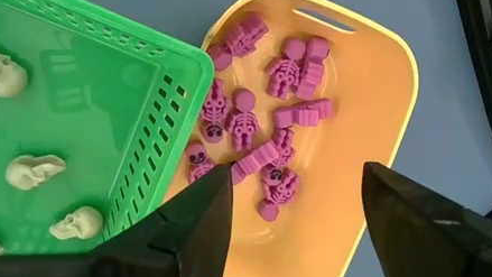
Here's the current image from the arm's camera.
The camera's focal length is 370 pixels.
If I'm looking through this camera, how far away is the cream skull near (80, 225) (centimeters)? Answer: 18.3 cm
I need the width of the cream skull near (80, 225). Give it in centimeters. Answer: 1.4 cm
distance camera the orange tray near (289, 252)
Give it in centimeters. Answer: 22.2 cm
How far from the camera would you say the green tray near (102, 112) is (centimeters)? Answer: 18.5 cm
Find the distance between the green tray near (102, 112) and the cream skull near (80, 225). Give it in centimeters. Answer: 5.8 cm
